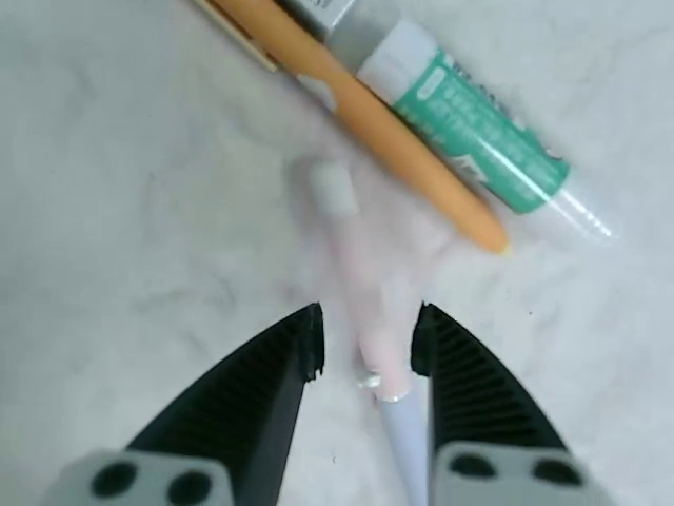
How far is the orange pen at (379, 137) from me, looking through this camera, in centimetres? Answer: 12.8
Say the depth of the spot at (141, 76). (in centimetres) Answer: 12.7
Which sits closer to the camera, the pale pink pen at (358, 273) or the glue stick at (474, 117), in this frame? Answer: glue stick
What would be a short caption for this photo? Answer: Gripper above stationery items
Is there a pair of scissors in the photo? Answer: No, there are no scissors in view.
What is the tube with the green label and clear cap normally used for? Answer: It looks like a glue stick, which is normally used for sticking paper together.
